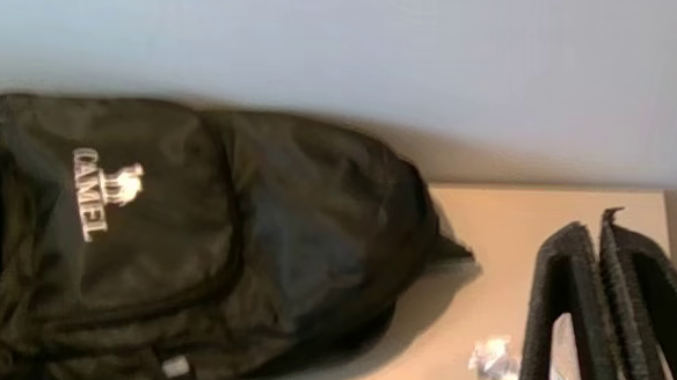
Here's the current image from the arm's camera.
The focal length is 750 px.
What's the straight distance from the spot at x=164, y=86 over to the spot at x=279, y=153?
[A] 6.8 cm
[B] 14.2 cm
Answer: [B] 14.2 cm
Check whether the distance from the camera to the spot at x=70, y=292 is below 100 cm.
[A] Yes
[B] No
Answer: [A] Yes
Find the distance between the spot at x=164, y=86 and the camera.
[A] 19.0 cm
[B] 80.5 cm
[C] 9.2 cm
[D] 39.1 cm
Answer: [B] 80.5 cm
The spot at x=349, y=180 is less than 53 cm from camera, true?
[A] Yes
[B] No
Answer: [B] No
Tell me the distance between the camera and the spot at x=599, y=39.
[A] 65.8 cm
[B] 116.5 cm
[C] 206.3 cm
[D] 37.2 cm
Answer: [A] 65.8 cm
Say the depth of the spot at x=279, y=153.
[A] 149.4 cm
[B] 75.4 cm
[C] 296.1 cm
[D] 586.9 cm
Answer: [B] 75.4 cm
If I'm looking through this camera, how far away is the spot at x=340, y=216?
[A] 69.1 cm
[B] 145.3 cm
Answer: [A] 69.1 cm
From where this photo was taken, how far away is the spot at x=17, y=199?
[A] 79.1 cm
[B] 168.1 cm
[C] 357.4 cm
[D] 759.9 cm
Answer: [A] 79.1 cm
